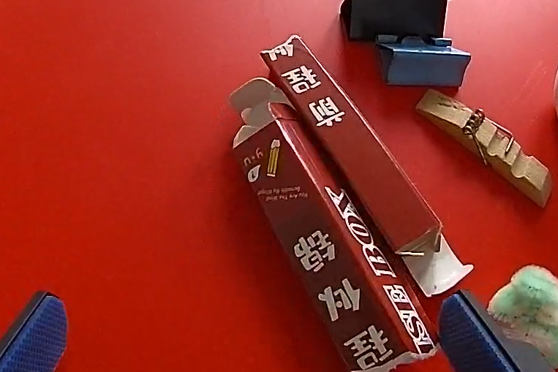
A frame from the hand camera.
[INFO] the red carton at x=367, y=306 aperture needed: 2 cm
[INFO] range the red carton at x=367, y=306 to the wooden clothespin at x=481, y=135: 8 cm
